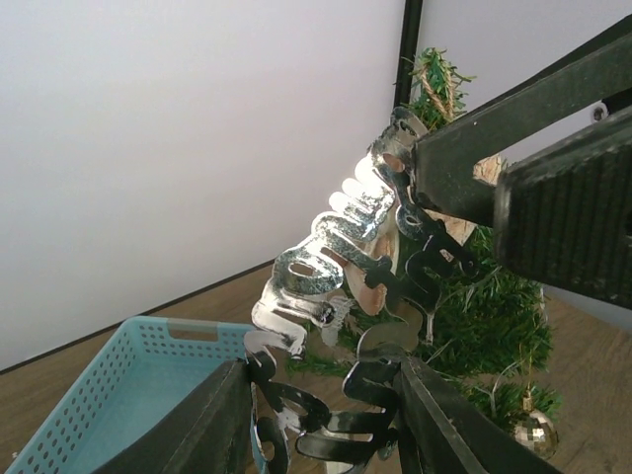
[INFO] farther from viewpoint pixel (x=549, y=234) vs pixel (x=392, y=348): Pixel (x=392, y=348)
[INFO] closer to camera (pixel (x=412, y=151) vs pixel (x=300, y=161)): Pixel (x=412, y=151)
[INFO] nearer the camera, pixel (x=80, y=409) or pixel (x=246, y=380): Pixel (x=246, y=380)
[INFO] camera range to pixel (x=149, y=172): 655 mm
